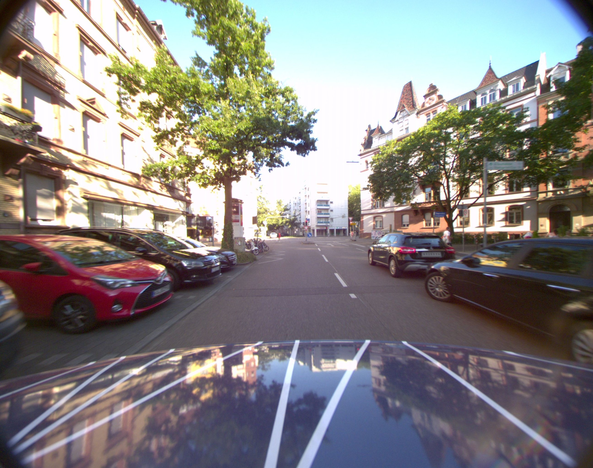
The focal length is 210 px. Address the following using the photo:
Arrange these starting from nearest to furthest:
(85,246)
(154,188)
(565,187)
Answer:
(85,246)
(154,188)
(565,187)

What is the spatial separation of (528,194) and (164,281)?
1397 inches

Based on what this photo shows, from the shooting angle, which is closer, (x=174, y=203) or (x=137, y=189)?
(x=137, y=189)

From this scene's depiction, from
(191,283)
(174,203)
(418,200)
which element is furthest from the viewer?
(418,200)

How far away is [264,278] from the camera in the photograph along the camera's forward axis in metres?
7.93

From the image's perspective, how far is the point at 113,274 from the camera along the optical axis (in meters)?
3.79

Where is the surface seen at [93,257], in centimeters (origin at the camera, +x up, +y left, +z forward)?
(-42, 396, 404)

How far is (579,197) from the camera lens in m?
20.8

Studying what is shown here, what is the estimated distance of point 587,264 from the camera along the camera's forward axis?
7.19 ft

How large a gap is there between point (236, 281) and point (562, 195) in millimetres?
33662

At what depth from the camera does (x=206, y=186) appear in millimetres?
13705

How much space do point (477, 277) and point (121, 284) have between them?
20.0 feet

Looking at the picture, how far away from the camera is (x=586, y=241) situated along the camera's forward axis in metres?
9.56

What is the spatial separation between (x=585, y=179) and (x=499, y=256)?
2623 cm

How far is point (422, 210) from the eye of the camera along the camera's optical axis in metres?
32.4

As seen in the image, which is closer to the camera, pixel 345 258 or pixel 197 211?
pixel 345 258

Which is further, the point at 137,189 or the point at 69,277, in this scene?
the point at 137,189

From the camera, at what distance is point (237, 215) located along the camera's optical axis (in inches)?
636

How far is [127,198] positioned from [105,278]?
12387 mm

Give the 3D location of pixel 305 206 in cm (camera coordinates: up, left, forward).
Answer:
(1101, -291, 7612)

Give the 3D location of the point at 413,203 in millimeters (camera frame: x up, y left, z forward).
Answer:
(5399, -18841, 33815)

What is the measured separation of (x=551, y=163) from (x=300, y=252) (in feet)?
75.2

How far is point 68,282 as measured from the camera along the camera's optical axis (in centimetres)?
321
